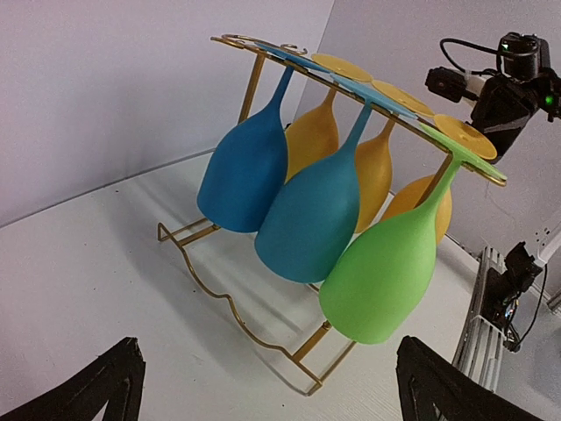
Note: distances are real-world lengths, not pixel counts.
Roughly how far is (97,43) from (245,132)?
1.103ft

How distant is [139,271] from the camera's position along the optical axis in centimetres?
42.6

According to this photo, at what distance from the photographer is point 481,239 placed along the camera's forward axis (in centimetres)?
71.5

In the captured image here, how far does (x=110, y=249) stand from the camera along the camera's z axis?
1.438 feet

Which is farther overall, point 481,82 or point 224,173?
point 481,82

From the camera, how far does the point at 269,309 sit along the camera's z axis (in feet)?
1.45

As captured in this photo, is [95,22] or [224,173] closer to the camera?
[224,173]

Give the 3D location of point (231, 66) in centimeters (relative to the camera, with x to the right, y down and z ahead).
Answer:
(-9.4, -32.3, 63.9)

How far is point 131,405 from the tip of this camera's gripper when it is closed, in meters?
0.05

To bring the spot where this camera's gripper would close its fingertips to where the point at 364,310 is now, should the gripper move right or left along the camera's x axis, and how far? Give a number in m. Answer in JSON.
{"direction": "right", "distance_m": 0.071}

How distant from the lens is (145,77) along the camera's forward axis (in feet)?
1.61

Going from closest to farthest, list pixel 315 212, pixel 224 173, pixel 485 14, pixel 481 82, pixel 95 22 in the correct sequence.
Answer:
pixel 315 212 → pixel 224 173 → pixel 481 82 → pixel 95 22 → pixel 485 14

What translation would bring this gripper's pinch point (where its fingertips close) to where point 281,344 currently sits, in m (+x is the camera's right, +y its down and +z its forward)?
(0.014, 0.147, 0.306)

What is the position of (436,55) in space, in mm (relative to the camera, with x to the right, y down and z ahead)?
(430, -391, 631)

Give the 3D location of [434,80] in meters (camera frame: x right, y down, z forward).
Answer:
(0.215, -0.166, 0.332)

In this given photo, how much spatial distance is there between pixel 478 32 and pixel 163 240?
2.815 feet

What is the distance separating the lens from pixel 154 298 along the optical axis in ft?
1.31

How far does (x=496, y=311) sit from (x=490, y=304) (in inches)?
0.95

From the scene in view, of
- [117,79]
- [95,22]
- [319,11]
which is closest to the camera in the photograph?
[95,22]

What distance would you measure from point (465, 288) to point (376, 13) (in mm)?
756

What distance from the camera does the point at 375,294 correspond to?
0.21m

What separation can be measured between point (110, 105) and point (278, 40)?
454 mm

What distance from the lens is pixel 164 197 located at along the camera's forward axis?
0.56 meters

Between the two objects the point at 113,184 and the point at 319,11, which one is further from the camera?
the point at 319,11

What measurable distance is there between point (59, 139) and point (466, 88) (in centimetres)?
63.8

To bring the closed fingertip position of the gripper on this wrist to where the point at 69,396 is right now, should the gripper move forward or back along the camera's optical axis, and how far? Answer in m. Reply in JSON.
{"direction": "back", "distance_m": 0.041}

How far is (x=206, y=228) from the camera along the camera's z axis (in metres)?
0.53
